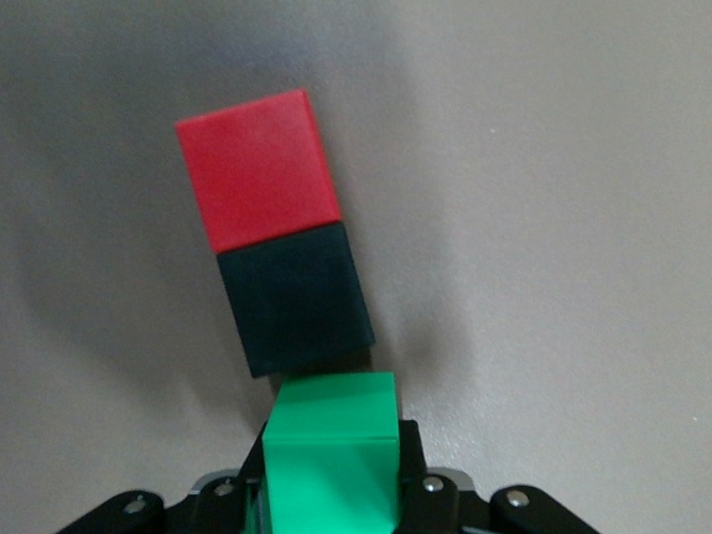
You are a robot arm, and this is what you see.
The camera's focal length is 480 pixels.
Find the black cube. Give the pixel, then the depth in cm. Return JSON. -> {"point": [297, 296], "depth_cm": 12.6}
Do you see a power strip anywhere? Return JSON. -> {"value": false}
Camera-to-point (356, 176) range (cm)? Return JSON. -> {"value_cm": 16.2}
Point to the green cube, then give the depth in cm. Return JSON. -> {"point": [336, 467], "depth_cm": 12.0}
Which is the more faraway one, point (242, 210) or point (136, 60)? Return JSON. -> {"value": "point (136, 60)"}
Where along the depth axis is the red cube, counting from the camera (cm)? Return JSON. -> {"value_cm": 12.3}
